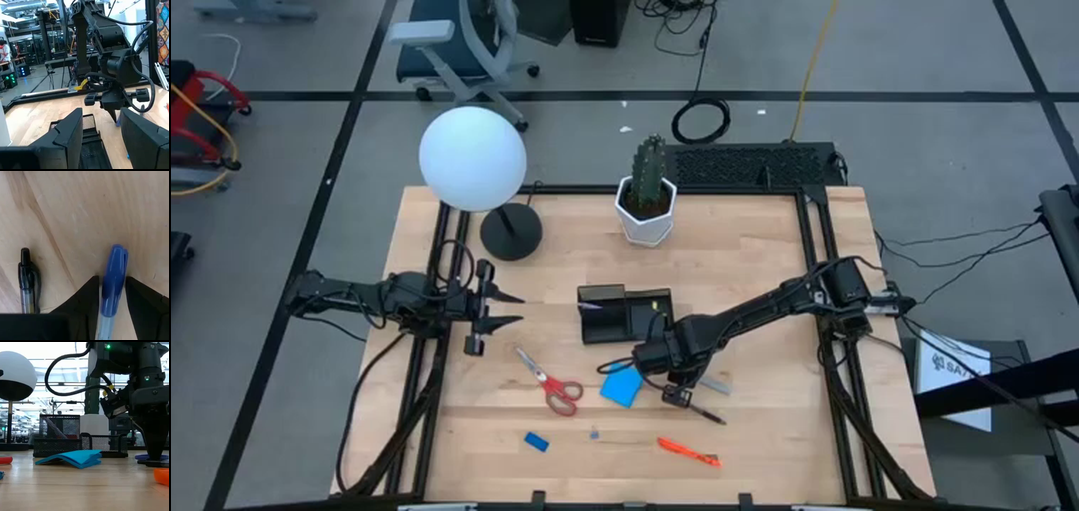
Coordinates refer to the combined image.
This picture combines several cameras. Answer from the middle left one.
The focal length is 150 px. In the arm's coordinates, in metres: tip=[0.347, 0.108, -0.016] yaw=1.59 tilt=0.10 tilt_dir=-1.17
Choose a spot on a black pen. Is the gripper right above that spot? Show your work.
Black pen: at (28, 281)
Where the gripper would land: (111, 281)
Error right in the picture ≈ -0.055 m
Error up in the picture ≈ 0.003 m
Picture right, in the arm's axes = (cos(yaw), sin(yaw)) = (cos(1.59), sin(1.59)) = (-0.019, 1.000)
Picture up, in the arm's axes = (-sin(yaw), cos(yaw)) = (-1.000, -0.019)
Move = error right · picture right + error up · picture up = -0.055 · (-0.019, 1.000) + 0.003 · (-1.000, -0.019) = (-0.002, -0.055) m
New position = tip + move = (0.347, 0.108) + (-0.002, -0.055) = (0.345, 0.053) m
Length of the move = √((-0.002)² + (-0.055)²) = 0.055 m
Lined up (within 0.02 m)? 0.055 ≥ 0.02, so no
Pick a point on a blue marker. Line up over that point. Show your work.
Blue marker: at (111, 283)
Where the gripper would land: (111, 281)
Error right in the picture ≈ 0.000 m
Error up in the picture ≈ 0.005 m
Picture right, in the arm's axes = (cos(yaw), sin(yaw)) = (cos(1.59), sin(1.59)) = (-0.019, 1.000)
Picture up, in the arm's axes = (-sin(yaw), cos(yaw)) = (-1.000, -0.019)
Move = error right · picture right + error up · picture up = 0.000 · (-0.019, 1.000) + 0.005 · (-1.000, -0.019) = (-0.005, 0.000) m
New position = tip + move = (0.347, 0.108) + (-0.005, 0.000) = (0.342, 0.108) m
Length of the move = √((-0.005)² + 0.000²) = 0.005 m
Already lined up (within 0.02 m)? 0.005 < 0.02, so yes
